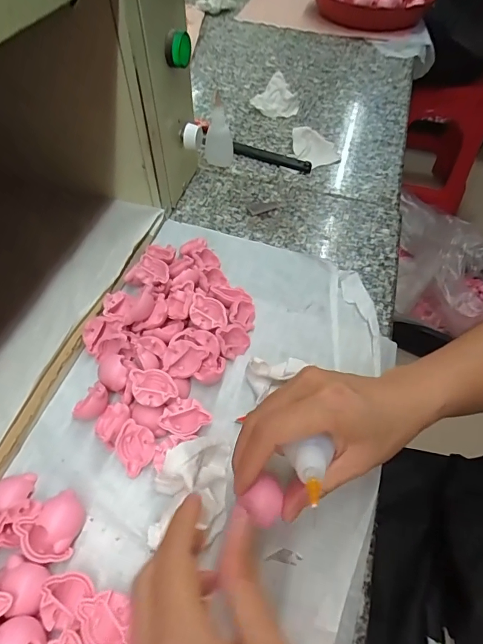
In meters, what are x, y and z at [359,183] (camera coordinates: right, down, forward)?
(0.147, -0.172, 0.497)

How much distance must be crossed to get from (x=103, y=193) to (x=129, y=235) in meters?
0.054

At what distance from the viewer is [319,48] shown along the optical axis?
0.721m

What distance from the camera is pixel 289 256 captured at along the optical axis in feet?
1.343

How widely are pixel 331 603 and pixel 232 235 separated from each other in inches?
12.93

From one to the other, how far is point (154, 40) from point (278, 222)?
0.202 metres

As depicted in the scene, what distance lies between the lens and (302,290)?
0.385 metres

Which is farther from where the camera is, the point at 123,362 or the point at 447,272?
the point at 447,272

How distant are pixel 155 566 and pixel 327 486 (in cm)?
10.2

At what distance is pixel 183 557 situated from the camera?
0.169 m

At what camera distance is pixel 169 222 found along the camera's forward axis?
444mm

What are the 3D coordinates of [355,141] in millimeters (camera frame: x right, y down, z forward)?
(159, -250, 555)

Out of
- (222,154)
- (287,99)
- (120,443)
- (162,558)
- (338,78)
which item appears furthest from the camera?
(338,78)

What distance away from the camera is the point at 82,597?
0.753ft

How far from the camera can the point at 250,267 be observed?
40.4cm

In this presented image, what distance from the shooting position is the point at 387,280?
398 mm

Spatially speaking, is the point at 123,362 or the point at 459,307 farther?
the point at 459,307

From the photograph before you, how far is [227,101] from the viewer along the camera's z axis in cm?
61.6

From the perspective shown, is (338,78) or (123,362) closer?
(123,362)

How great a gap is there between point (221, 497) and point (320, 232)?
29.2 cm

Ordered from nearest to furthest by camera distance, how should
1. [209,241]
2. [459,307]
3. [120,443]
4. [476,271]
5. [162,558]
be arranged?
[162,558], [120,443], [209,241], [459,307], [476,271]

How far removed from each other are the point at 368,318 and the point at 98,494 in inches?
10.16

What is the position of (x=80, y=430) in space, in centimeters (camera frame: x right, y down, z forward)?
(-12.0, 8.1, 29.9)
